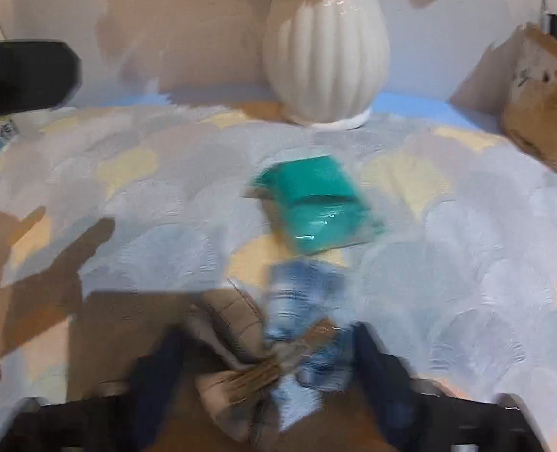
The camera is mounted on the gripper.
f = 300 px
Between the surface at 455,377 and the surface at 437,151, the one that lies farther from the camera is the surface at 437,151.
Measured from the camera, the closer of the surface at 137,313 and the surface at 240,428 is the surface at 240,428.
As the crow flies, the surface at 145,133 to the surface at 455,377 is 26.8 cm.
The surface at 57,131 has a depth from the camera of 23.4 cm.
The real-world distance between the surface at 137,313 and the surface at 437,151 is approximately 21.2 cm.
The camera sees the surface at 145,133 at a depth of 22.7 cm.
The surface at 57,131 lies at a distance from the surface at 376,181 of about 29.7 cm.
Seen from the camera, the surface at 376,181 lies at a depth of 16.9 cm.
